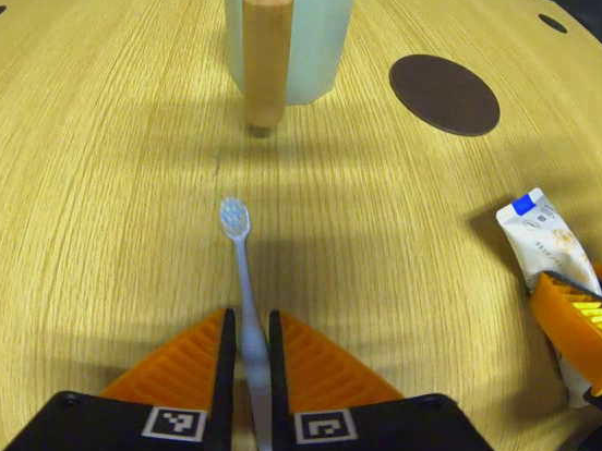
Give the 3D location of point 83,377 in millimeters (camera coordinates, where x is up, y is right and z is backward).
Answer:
(-98, -108, -142)

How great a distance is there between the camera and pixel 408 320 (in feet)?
0.584

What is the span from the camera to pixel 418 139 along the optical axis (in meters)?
0.230

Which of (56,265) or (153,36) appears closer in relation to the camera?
(56,265)

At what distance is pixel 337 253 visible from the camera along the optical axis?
189mm

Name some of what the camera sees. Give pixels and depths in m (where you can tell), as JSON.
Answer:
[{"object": "cup", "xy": [302, 21]}, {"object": "toothbrush", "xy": [243, 280]}, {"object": "toothpaste", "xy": [543, 239]}, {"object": "dark round coaster", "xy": [444, 94]}, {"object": "counter", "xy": [16, 204], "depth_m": 0.173}]

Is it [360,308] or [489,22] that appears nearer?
[360,308]

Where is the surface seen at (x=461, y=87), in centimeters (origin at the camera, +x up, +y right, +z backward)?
(12.8, 14.5, -25.9)

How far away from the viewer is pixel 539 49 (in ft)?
1.069

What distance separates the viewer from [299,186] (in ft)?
0.666

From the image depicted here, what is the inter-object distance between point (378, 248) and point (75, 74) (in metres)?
0.284

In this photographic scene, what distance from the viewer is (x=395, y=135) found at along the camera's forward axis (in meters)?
0.229

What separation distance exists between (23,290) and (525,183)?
13.58 inches

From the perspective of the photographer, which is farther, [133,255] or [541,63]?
[541,63]

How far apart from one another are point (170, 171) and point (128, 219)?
1.67 inches

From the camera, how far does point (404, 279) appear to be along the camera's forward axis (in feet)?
0.613

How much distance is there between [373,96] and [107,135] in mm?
197

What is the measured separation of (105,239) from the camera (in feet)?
0.572
